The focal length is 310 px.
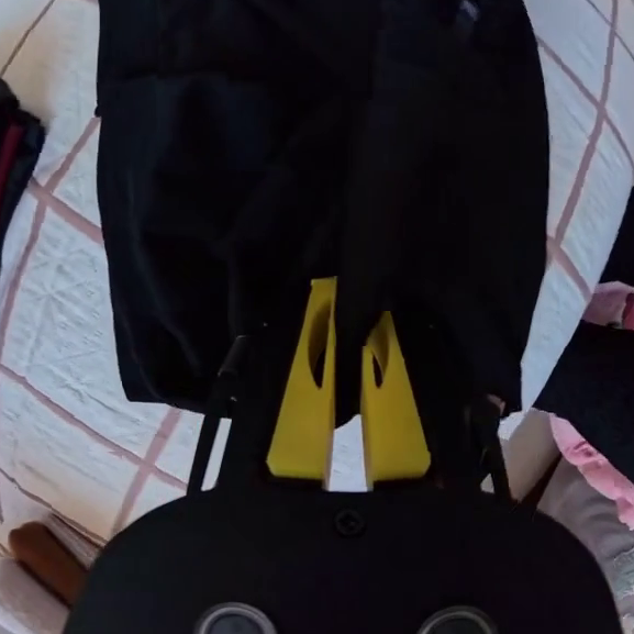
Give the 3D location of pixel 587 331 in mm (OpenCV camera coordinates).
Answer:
(305, 24, 266)

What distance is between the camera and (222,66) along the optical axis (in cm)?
15.5

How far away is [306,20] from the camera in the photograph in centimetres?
14.9

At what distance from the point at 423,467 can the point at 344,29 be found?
9.72 inches

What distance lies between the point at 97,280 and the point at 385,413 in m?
0.22

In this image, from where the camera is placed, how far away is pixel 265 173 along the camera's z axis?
17.5 cm

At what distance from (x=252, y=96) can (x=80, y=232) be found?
157 mm

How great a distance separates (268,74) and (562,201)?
252 mm

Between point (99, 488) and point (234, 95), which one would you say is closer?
point (234, 95)

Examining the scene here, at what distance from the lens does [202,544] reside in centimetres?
4.7

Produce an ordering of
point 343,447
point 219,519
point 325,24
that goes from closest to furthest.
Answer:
point 219,519 < point 325,24 < point 343,447

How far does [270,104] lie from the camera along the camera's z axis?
163 mm

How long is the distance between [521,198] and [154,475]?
37.9 centimetres

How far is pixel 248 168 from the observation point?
17.5 centimetres

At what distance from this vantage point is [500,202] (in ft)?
0.61

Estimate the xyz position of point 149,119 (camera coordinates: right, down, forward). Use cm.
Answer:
(-11.3, -12.6, 15.9)

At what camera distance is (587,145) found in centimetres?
18.4

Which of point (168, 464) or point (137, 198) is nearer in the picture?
point (137, 198)

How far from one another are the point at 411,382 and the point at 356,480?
7.74 inches

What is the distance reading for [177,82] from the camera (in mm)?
151

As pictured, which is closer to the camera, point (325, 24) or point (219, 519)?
point (219, 519)

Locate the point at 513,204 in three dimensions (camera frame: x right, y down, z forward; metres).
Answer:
(0.146, -0.080, 0.188)

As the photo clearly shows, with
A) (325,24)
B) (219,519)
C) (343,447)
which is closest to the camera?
(219,519)
